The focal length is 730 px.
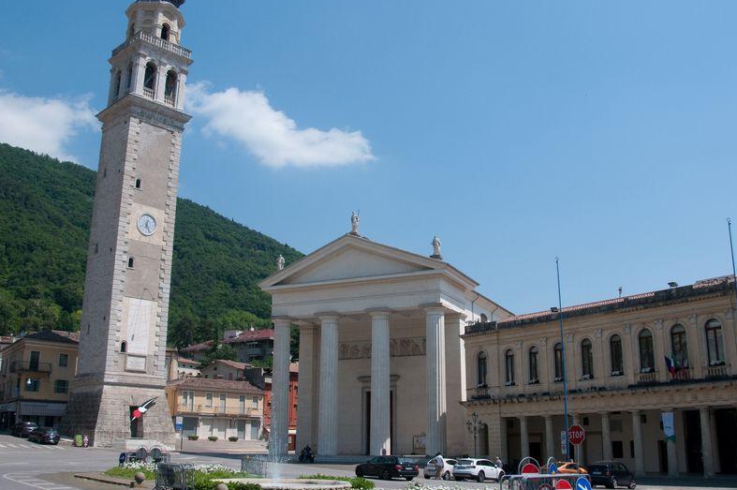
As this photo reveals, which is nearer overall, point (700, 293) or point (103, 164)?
point (700, 293)

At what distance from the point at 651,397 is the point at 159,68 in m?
45.7

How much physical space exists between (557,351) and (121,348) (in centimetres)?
3169

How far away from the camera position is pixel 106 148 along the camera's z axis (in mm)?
60605

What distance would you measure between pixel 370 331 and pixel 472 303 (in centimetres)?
834

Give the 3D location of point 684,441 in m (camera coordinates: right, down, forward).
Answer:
(17.44, 10.87, 39.85)

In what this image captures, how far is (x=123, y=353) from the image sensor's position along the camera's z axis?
179 ft

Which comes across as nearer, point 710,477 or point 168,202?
point 710,477

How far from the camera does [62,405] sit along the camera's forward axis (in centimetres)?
6774

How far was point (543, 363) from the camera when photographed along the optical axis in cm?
4521

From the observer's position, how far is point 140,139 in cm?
5883

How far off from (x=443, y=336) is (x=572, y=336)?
931 cm

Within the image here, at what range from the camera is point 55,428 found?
55.5 m

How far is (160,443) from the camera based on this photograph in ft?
179

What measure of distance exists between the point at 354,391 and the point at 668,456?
81.9ft

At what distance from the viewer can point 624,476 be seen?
32.8 metres

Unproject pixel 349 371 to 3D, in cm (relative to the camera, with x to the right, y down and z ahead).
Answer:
(-147, 1003, 5777)

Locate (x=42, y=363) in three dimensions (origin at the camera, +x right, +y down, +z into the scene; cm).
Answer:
(-2948, 1077, 6663)

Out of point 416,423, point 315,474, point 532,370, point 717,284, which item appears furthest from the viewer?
point 416,423

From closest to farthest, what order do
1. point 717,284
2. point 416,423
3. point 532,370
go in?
1. point 717,284
2. point 532,370
3. point 416,423

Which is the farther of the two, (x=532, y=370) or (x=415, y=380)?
(x=415, y=380)

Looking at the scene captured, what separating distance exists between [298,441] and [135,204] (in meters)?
22.3

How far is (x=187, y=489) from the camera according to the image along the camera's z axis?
70.0 feet
